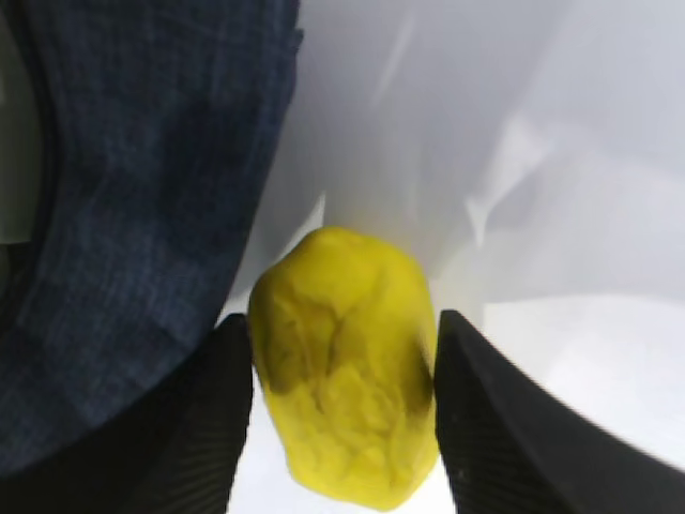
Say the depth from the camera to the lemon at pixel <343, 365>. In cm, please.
11.6 cm.

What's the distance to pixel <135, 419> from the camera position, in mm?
Roughly 77 mm.

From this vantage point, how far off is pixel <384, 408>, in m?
The camera is 0.117 m from pixel <384, 408>.

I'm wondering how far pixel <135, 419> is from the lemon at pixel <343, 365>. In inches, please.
About 2.0 in apart.

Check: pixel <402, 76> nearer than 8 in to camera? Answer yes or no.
Yes.

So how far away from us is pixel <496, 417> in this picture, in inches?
Its depth is about 3.1 in.

